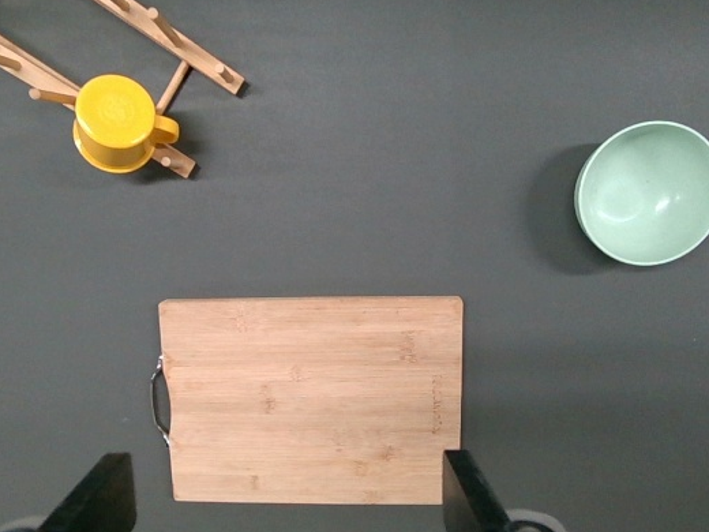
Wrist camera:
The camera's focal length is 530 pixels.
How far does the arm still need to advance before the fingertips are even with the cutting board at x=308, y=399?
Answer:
41.6 cm.
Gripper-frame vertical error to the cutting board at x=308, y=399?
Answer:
10.0 cm down.
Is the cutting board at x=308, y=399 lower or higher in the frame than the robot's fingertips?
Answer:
Higher.
